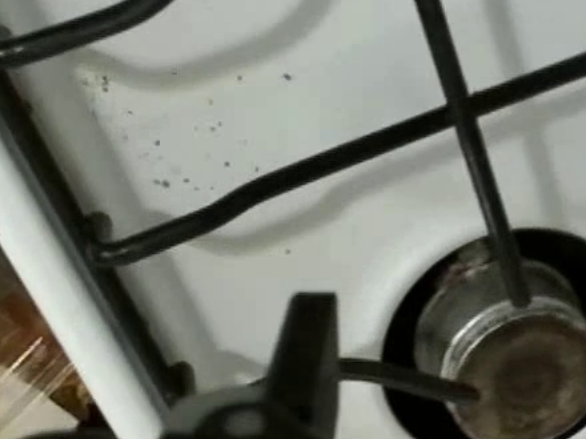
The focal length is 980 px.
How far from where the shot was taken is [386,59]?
31.5 centimetres

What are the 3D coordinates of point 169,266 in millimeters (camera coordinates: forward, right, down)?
(335, -40, 16)

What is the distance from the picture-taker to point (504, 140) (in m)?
0.330

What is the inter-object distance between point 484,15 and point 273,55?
0.069 m

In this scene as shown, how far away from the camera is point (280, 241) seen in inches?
13.23

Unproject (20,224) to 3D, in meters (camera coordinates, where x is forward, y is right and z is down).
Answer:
(0.305, -0.080, 0.001)

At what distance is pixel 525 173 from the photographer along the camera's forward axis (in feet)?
1.103

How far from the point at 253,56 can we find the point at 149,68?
3.2 centimetres

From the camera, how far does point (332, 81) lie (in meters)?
0.316

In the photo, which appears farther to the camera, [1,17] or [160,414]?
[160,414]

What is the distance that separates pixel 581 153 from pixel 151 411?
173mm

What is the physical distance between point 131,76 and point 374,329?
123mm

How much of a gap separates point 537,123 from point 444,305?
74 mm

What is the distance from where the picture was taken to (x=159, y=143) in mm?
318

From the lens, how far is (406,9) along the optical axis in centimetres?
30.9

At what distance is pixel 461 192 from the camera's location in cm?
33.6

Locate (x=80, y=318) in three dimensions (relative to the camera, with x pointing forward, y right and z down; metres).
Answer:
(0.320, -0.066, 0.031)

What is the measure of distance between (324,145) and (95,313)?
0.091 m

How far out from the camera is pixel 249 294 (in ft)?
1.123
